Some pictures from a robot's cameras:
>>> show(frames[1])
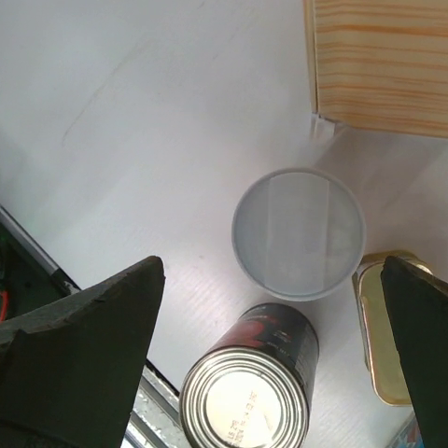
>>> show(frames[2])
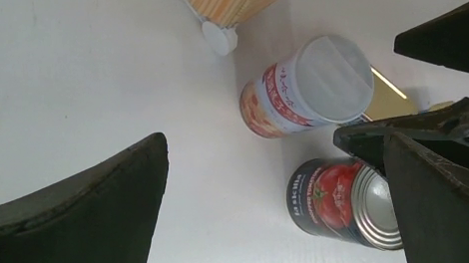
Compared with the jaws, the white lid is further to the right in the image.
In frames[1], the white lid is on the right.
